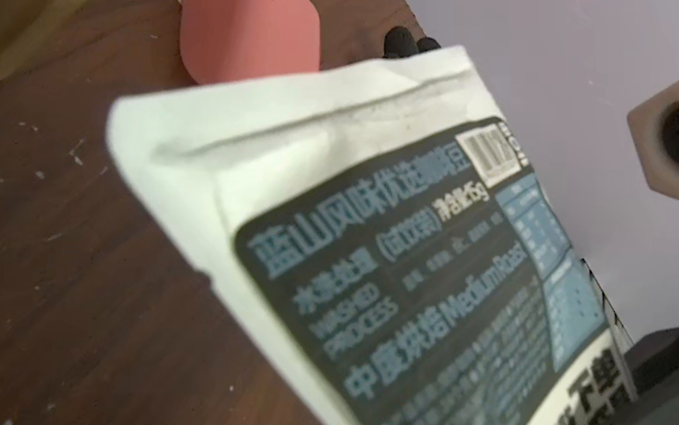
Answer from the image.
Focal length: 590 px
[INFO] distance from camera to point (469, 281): 108 mm
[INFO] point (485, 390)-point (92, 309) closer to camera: point (485, 390)
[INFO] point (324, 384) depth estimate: 85 mm
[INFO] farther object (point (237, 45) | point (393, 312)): point (237, 45)
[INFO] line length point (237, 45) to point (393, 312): 156 mm
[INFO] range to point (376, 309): 95 mm
